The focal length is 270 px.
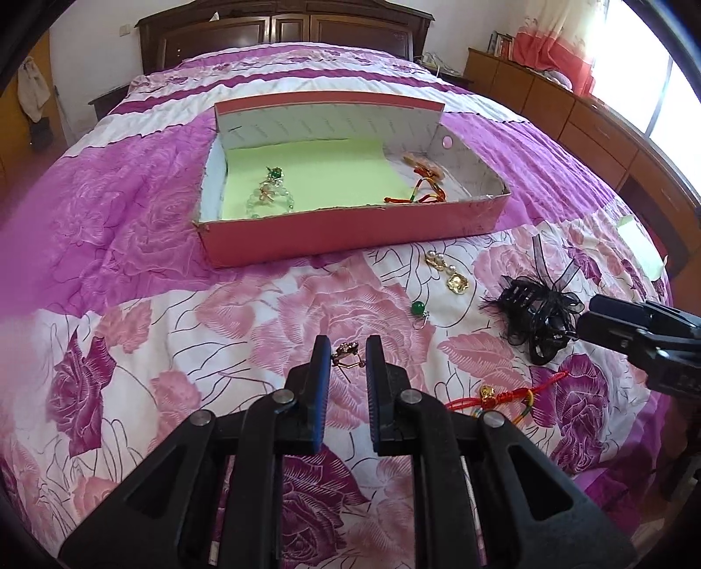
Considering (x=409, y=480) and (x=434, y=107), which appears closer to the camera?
(x=409, y=480)

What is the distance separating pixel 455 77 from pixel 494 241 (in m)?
1.97

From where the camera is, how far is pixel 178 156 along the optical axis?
0.930 feet

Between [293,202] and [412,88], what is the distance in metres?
0.74

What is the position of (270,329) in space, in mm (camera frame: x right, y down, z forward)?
(-48, 31, 163)

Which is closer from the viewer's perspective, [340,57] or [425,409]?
[425,409]

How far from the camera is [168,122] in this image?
0.39m

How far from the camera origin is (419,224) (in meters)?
0.21

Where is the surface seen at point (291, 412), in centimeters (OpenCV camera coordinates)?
(-1.7, 4.1, 7.4)

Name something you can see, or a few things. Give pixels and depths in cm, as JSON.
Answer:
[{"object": "box", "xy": [350, 233], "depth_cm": 19.5}]

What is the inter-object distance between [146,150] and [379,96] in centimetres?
35.0

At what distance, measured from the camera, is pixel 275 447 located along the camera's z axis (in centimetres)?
5.9

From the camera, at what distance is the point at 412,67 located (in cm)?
109.4

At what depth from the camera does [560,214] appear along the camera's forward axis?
1.073 feet

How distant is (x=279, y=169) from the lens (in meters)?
0.26

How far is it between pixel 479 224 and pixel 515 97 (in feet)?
6.45

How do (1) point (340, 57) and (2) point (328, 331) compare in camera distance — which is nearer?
(2) point (328, 331)

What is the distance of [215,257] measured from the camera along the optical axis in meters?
0.18
